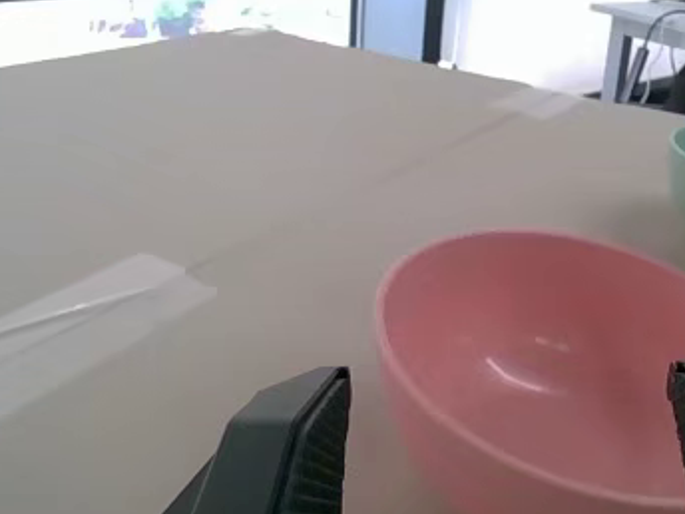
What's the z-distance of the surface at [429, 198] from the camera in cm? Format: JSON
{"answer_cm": 49.2}

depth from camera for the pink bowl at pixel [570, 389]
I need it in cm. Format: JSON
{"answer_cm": 29.0}

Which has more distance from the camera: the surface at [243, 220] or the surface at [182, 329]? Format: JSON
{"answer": "surface at [243, 220]"}

